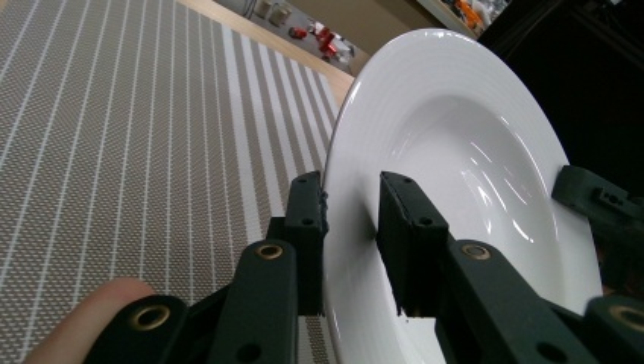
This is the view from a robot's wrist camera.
How far back from the lens is the surface at [362, 26]? Tell me briefly. -> About 194.4 centimetres.
Is the surface at [410, 305] or the surface at [25, 138] the nearer one? Answer in a sentence. -> I'd say the surface at [410, 305].
Work out how far the surface at [53, 73] is from the camera's viewpoint. Tell me briefly. -> 19.9 centimetres or so.
Estimate how far from the lens the surface at [625, 47] is. Answer in a sentence. -> The camera is 112.7 centimetres from the surface at [625, 47].
Which is nearer to the camera, would you say: the surface at [492, 261] or the surface at [415, 161]? Tell me briefly. -> Going with the surface at [492, 261].
How far is the surface at [362, 26] away from the surface at [53, 73]? Tell me briefly. -> 198.5 centimetres or so.
